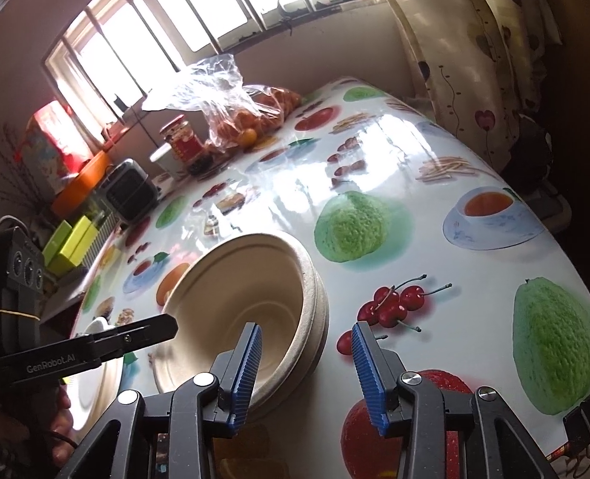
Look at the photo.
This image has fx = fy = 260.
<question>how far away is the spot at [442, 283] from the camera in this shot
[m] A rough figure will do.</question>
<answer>about 0.16 meters</answer>
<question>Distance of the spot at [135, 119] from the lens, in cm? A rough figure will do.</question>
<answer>about 70 centimeters</answer>
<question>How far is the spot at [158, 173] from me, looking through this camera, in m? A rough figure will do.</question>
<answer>about 0.83 meters</answer>
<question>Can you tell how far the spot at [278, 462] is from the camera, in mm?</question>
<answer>about 122 millimeters</answer>
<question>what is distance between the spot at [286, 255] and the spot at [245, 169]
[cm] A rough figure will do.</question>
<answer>about 31 centimeters</answer>
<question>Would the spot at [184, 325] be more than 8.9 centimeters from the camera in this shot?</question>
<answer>yes</answer>
